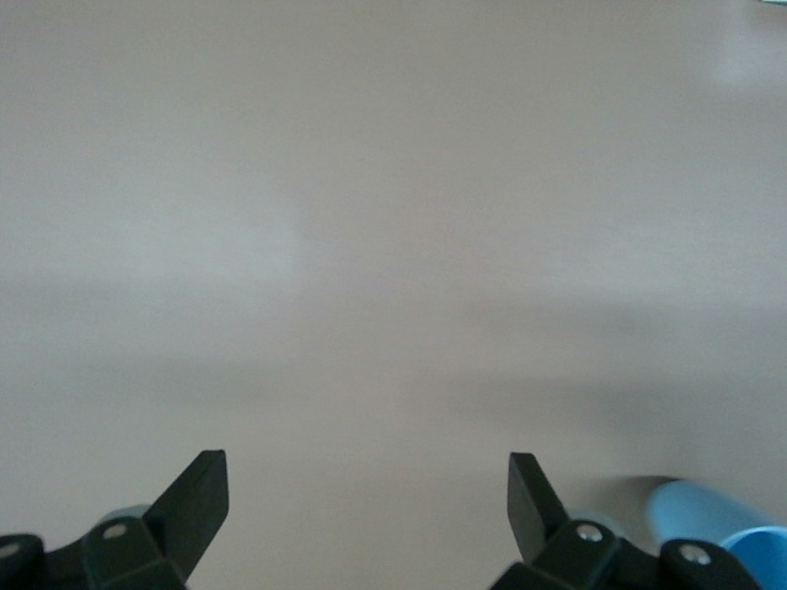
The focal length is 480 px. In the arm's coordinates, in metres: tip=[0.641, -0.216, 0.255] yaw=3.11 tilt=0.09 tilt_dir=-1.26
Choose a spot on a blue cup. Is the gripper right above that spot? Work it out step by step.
Blue cup: pixel (684, 509)
Going straight down, the gripper lands at: (395, 370)
Error right in the image ≈ 0.223 m
Error up in the image ≈ -0.106 m
Image right, in the arm's axes = (cos(yaw), sin(yaw)) = (cos(3.11), sin(3.11)) = (-1.000, 0.032)
Image up, in the arm's axes = (-sin(yaw), cos(yaw)) = (-0.032, -1.000)
Move = error right * image right + error up * image up = 0.223 * (-1.000, 0.032) + (-0.106) * (-0.032, -1.000) = (-0.220, 0.113) m
Goal = tip + move = (0.641, -0.216) + (-0.220, 0.113) = (0.421, -0.103) m
Distance to move = sqrt((-0.220)^2 + 0.113^2) = 0.247 m
Lined up (within 0.02 m)? 0.247 >= 0.02, so no
